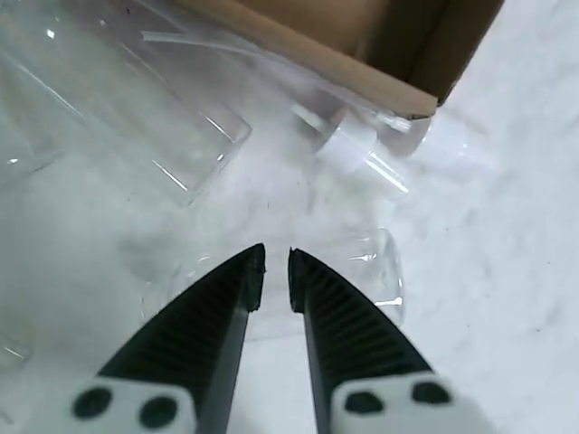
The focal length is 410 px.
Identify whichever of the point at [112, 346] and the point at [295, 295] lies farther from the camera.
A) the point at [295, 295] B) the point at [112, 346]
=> B) the point at [112, 346]
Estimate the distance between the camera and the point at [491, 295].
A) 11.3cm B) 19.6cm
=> B) 19.6cm
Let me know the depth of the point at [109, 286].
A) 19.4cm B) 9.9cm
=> A) 19.4cm
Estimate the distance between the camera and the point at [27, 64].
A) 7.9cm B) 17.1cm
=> B) 17.1cm
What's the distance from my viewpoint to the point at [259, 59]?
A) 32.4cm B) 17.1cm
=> B) 17.1cm
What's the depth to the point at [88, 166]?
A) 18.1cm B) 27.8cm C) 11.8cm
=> A) 18.1cm
